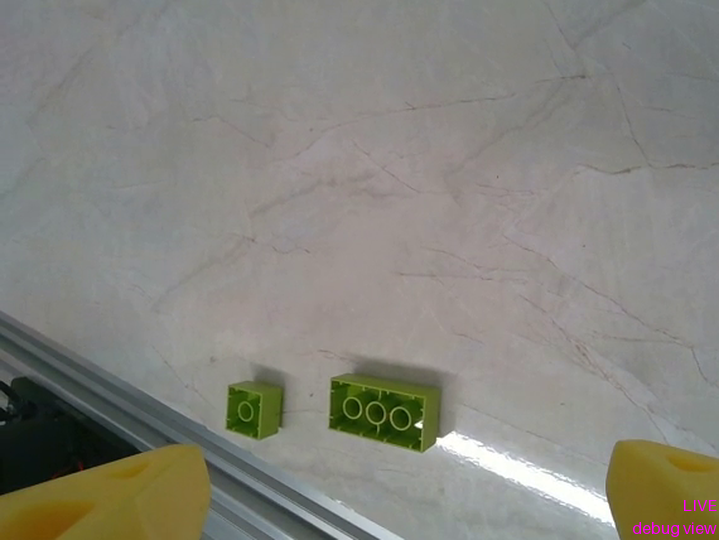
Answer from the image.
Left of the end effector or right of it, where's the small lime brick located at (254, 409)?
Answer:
left
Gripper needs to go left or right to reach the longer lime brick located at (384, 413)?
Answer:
left
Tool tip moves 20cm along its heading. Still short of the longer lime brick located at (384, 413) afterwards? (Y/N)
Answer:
N
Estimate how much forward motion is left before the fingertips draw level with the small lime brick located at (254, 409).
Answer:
19cm
